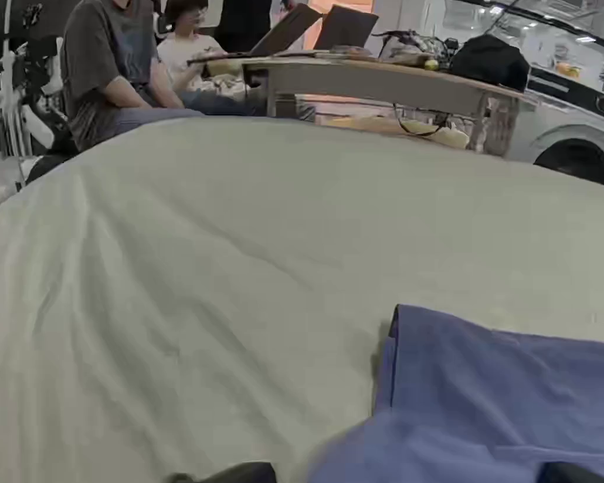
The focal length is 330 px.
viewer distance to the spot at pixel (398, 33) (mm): 1091
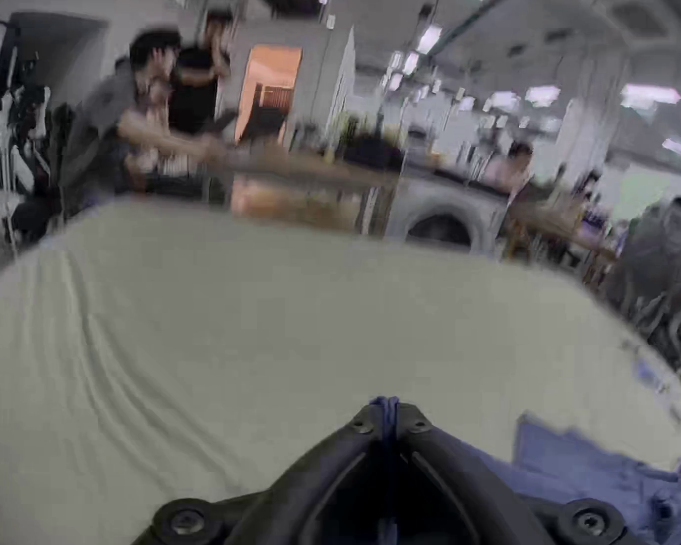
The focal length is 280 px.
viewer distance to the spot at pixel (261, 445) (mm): 282
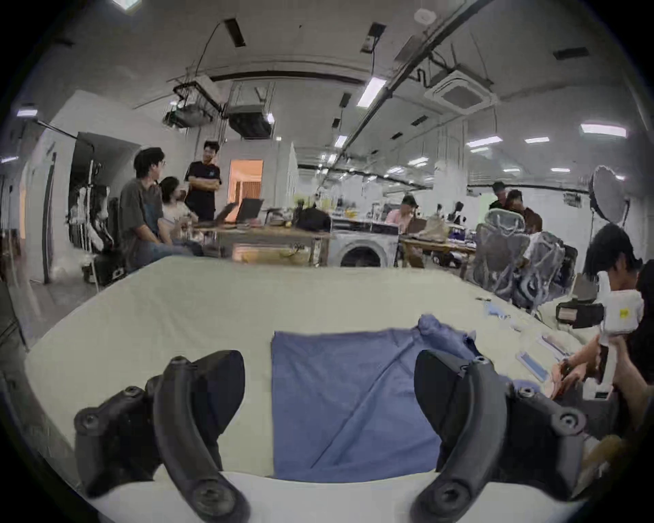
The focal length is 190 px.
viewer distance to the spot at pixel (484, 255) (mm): 1297
